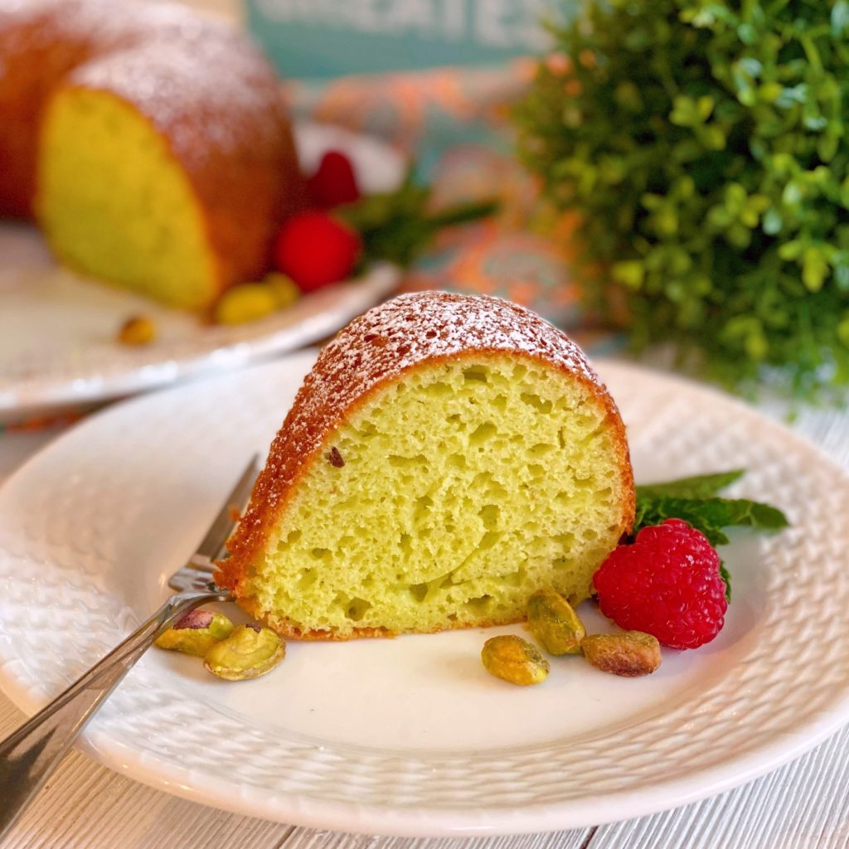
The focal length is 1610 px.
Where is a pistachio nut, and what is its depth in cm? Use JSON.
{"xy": [245, 653], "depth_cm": 28.4}
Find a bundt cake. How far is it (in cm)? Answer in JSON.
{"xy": [434, 475], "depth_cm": 29.9}
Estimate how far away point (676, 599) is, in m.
0.29
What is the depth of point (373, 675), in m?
0.29
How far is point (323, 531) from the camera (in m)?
0.30
